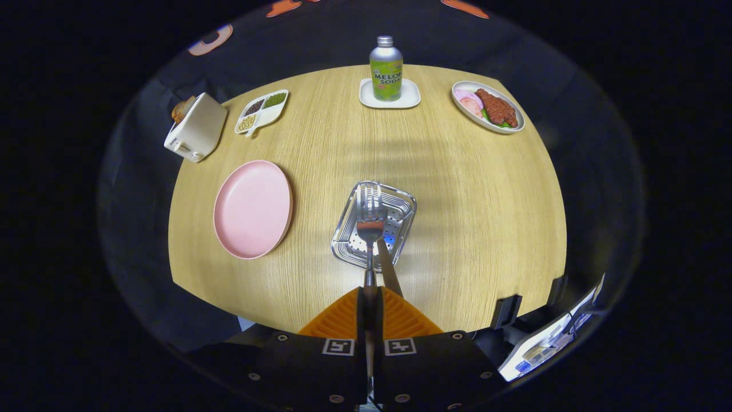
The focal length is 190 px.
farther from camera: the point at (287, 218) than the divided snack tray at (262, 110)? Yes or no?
no

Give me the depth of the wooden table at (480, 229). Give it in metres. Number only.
0.281

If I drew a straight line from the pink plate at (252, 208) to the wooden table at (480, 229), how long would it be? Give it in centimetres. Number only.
42.7

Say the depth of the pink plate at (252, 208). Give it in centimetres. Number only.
32.0

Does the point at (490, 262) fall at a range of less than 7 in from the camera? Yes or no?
no

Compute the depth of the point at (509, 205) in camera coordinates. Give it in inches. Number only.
11.0

